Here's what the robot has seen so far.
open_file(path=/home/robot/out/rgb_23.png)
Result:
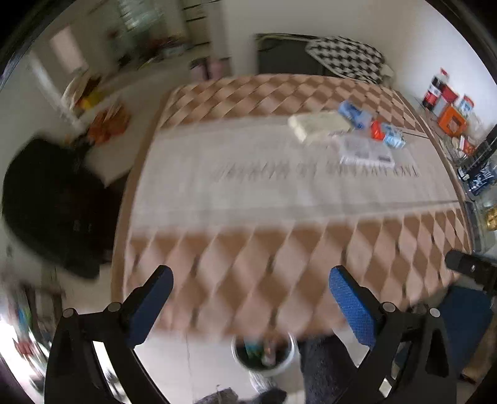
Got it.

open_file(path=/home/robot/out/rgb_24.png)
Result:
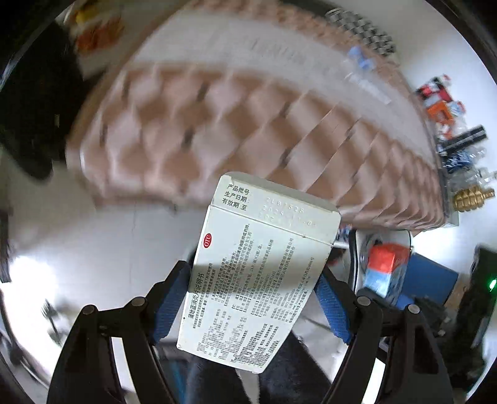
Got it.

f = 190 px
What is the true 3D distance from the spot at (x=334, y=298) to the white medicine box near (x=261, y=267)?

1.8in

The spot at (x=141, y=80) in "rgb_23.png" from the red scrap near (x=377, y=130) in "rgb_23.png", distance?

127.8in

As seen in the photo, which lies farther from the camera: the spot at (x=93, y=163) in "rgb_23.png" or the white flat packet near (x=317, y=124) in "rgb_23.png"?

the spot at (x=93, y=163) in "rgb_23.png"

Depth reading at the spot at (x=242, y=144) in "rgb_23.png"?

13.6in

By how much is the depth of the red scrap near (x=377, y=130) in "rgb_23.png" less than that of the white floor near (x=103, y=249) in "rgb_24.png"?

14.9in

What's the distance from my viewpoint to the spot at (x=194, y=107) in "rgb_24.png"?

7.9in

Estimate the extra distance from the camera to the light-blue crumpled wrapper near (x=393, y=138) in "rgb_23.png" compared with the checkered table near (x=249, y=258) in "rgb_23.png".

2.8in

